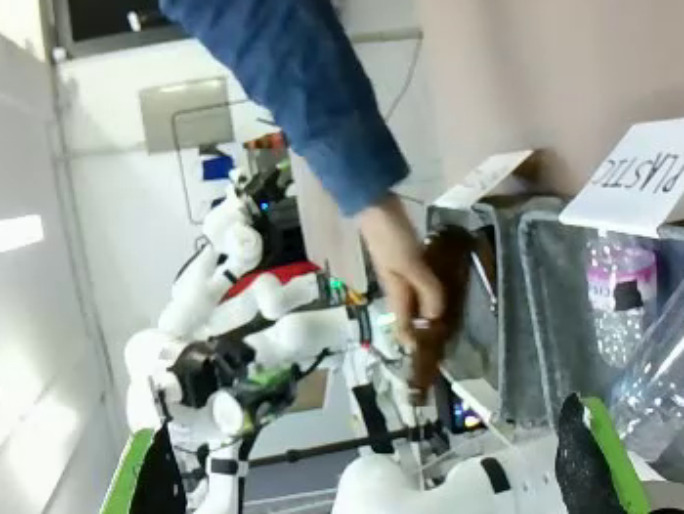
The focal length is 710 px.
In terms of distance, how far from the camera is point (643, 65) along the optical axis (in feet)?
1.704

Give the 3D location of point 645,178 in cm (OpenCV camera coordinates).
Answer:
(19.9, -5.2, 43.6)

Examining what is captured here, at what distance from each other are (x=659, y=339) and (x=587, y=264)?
0.286ft

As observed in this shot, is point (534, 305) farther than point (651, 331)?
Yes

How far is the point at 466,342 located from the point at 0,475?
2.857m

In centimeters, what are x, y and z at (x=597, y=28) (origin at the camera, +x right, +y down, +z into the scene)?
(22.4, -20.1, 57.5)

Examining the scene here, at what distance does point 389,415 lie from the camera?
2063 millimetres

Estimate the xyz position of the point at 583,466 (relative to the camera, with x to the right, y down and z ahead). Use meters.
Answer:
(0.046, 0.040, 0.127)

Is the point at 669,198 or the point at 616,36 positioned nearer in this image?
the point at 669,198

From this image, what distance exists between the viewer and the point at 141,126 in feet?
18.939

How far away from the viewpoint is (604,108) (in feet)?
1.950

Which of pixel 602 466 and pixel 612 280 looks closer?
pixel 602 466

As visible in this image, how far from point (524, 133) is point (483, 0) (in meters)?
0.173

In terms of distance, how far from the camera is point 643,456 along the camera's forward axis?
1.746 feet

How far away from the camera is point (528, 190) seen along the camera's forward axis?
783 millimetres

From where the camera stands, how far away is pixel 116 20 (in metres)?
5.778

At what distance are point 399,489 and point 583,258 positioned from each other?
0.427 m

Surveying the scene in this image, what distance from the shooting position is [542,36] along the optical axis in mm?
677

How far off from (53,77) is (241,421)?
219.54 inches

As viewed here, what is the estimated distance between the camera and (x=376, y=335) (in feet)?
6.617

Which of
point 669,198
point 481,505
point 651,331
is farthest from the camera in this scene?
point 481,505

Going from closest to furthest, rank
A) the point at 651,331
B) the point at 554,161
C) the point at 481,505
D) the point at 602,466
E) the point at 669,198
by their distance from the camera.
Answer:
the point at 602,466 → the point at 669,198 → the point at 651,331 → the point at 554,161 → the point at 481,505

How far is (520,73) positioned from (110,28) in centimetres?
578.1
